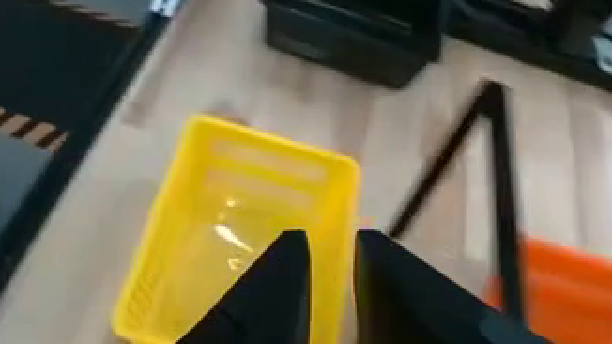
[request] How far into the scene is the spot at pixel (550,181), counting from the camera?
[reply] Its depth is about 51.3 cm.
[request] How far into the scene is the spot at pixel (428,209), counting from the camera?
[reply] Its depth is about 46.1 cm.
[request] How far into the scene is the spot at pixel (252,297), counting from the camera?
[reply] Its depth is about 7.8 cm.
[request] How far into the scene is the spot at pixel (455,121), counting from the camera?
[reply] Its depth is about 52.9 cm.
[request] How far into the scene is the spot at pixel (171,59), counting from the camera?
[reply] Its depth is about 49.2 cm.
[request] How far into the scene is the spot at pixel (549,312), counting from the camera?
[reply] Its depth is about 35.3 cm.
